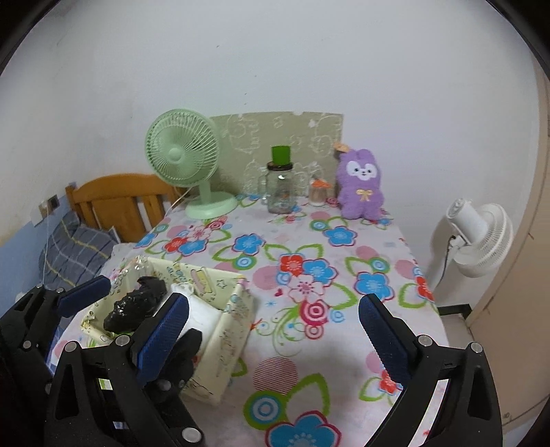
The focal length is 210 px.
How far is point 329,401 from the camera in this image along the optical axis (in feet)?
0.65

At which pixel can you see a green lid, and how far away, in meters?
(281,155), 0.532 meters

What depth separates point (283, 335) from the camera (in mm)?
292

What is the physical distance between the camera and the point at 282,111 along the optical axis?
577 mm

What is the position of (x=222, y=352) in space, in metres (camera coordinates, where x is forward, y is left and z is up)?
(0.196, 0.054, -0.124)

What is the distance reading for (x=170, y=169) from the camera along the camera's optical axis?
48.4 centimetres

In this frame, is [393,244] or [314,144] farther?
[314,144]

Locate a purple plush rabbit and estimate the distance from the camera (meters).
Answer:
(361, 186), 0.542 meters

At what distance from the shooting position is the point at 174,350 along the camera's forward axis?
0.294 feet

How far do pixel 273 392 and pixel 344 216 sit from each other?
1.581ft

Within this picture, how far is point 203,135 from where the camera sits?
44.9cm

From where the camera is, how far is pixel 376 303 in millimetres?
95

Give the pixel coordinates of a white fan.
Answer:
(478, 224)

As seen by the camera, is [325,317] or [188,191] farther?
[188,191]

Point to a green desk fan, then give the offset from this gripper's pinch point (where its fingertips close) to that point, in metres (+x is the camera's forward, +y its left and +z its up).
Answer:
(186, 162), offset (0.345, 0.218, 0.219)

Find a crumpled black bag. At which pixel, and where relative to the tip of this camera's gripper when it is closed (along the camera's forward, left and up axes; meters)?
(138, 304), offset (0.083, 0.168, -0.049)

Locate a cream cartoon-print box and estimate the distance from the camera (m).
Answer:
(234, 330), 0.225 m

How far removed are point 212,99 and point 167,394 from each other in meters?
0.75

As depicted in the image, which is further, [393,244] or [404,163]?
[404,163]

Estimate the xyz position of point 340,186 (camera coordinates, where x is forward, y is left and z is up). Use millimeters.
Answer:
(593, -197, 146)

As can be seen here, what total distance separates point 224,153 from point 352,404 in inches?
29.46

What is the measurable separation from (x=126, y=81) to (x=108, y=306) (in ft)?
2.87

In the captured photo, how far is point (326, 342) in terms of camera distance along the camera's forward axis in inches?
10.82
